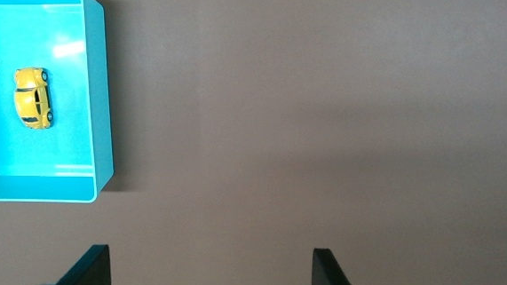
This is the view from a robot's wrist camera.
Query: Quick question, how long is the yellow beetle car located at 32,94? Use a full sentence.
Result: In the real world, the longest dimension of the yellow beetle car located at 32,94 is about 10.2 cm.
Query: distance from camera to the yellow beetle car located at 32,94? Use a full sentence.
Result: The yellow beetle car located at 32,94 appears at a camera distance of 56.6 cm.
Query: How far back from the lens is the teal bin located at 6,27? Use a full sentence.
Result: Measured from the camera, the teal bin located at 6,27 is 58.3 cm away.
